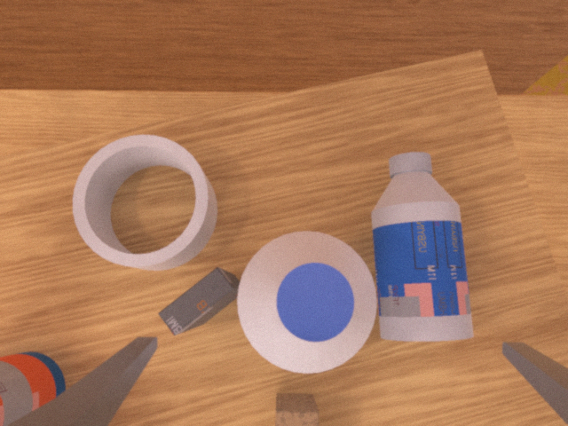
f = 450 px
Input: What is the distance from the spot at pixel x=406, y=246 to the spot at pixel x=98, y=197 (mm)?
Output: 222
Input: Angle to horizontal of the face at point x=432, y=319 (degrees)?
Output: 8
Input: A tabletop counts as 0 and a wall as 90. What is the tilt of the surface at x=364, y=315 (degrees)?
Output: 58
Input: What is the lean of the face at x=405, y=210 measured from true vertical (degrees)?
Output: 62
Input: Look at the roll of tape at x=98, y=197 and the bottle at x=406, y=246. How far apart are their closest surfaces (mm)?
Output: 116
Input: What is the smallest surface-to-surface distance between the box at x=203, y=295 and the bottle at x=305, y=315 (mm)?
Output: 5
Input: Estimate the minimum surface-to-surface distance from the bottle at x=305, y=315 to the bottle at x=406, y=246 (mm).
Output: 20
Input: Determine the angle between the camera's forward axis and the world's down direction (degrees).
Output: 10
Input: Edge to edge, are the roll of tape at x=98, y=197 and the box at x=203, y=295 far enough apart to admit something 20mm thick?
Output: Yes.
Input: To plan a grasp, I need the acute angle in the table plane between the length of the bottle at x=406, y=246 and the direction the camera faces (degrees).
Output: 5
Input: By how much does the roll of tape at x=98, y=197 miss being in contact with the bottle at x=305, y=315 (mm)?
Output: 47
